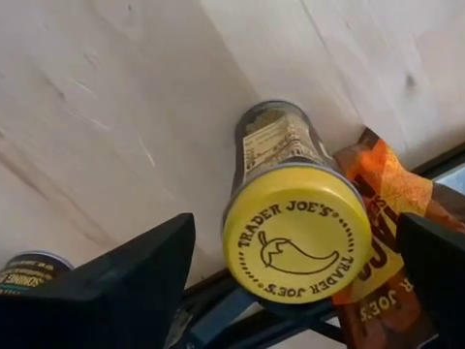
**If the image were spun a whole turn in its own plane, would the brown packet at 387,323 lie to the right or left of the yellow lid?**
Right

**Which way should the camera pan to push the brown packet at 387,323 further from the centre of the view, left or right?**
Left

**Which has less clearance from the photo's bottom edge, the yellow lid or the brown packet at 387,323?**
The brown packet

